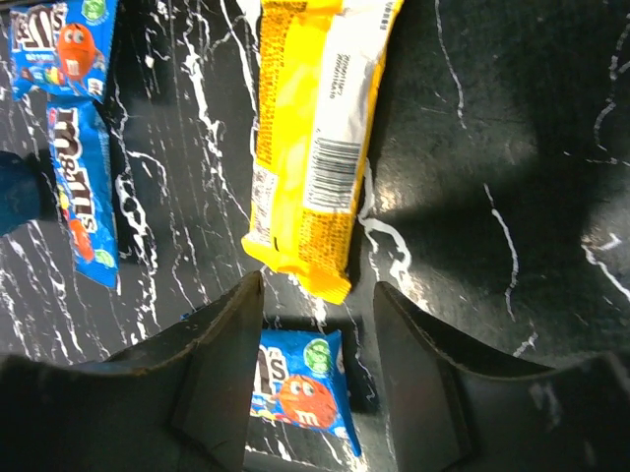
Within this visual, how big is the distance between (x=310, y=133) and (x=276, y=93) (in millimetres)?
24

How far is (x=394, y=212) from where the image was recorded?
165 millimetres

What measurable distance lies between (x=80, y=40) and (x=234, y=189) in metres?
0.127

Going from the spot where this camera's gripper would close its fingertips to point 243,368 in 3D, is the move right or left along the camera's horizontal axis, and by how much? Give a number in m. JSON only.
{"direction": "left", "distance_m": 0.020}

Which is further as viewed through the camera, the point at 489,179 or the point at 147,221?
the point at 147,221

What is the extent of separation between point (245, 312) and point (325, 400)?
9.5cm

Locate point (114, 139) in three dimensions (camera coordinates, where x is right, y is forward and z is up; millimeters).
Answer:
(-138, 258, 68)

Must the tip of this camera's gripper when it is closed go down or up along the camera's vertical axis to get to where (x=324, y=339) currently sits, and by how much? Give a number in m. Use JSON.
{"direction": "down", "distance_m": 0.029}

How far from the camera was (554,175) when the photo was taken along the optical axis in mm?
131

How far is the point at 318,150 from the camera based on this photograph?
15.6cm

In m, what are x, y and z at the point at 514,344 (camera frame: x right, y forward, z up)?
(0.078, 0.152, -0.041)

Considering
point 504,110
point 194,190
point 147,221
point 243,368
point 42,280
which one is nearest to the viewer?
point 243,368

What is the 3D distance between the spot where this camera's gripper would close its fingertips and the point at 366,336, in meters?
0.054

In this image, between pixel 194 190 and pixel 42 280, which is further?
pixel 42 280

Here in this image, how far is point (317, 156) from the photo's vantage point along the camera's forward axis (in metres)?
0.157

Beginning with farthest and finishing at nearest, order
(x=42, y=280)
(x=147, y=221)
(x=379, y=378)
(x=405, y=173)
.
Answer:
(x=42, y=280) → (x=147, y=221) → (x=379, y=378) → (x=405, y=173)

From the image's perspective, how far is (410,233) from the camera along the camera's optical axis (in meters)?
0.164

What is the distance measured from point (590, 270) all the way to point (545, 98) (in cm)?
6.1

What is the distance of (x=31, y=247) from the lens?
1.225 ft

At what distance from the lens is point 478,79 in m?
0.136

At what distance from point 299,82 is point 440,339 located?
4.43 inches

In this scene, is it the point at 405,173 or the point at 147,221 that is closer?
the point at 405,173

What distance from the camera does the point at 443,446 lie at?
0.067 metres

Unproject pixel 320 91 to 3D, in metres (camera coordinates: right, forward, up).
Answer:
(0.001, 0.149, 0.057)

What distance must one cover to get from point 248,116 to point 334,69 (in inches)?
2.55

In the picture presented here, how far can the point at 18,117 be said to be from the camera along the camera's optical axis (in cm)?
32.3

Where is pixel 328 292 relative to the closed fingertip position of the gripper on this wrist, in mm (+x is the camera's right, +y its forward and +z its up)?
(6, 32, -5)
